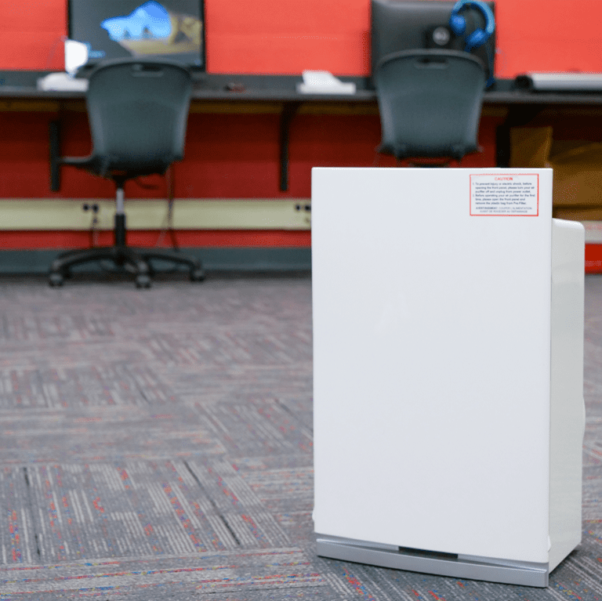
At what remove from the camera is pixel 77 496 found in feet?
3.70

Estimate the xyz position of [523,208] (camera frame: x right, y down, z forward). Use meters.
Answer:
(0.21, -0.08, 0.81)

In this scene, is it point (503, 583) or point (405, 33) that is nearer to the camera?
point (503, 583)

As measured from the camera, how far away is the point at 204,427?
1479 millimetres

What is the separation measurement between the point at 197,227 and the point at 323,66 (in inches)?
39.0

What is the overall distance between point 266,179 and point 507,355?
354 centimetres

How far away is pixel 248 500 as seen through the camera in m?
1.12

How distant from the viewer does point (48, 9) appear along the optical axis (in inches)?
160

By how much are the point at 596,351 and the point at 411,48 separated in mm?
2292

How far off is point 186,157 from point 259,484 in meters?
3.19

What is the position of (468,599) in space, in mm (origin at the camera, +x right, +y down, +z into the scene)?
(159, 285, 836)

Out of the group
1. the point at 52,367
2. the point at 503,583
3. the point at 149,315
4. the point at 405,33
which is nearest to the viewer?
the point at 503,583

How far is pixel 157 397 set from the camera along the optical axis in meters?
1.69

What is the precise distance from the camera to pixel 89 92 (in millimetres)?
3322

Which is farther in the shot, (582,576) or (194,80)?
(194,80)

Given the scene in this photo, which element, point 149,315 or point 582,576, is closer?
point 582,576

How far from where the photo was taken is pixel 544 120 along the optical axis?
4.36m

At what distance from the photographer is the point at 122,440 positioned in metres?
1.39

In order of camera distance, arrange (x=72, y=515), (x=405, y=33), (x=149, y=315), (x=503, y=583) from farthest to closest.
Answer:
(x=405, y=33) → (x=149, y=315) → (x=72, y=515) → (x=503, y=583)

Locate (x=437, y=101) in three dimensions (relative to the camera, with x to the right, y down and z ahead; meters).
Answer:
(0.53, -0.77, 3.38)

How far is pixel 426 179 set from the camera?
33.1 inches

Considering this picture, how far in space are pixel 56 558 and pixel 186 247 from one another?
132 inches

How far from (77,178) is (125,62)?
1044 millimetres
